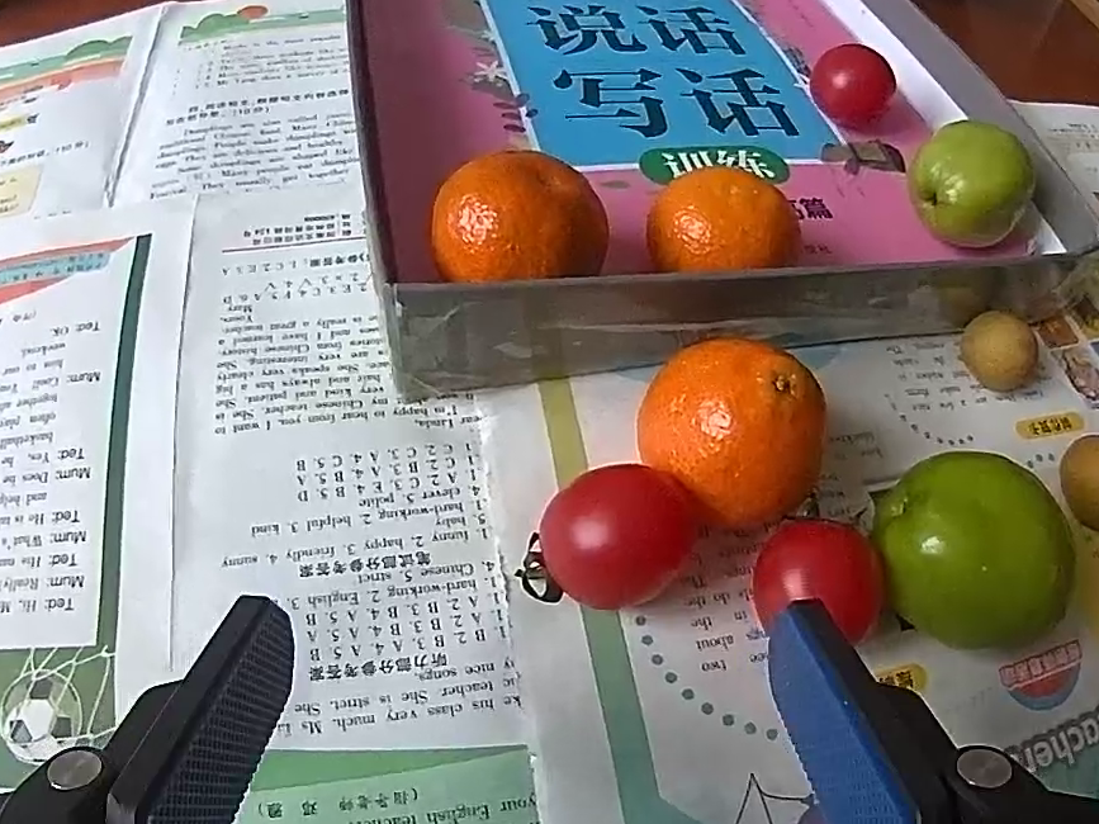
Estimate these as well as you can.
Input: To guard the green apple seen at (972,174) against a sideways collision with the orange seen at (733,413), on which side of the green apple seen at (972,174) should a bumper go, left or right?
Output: left
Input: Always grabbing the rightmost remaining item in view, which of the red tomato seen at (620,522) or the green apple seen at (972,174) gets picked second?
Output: the red tomato
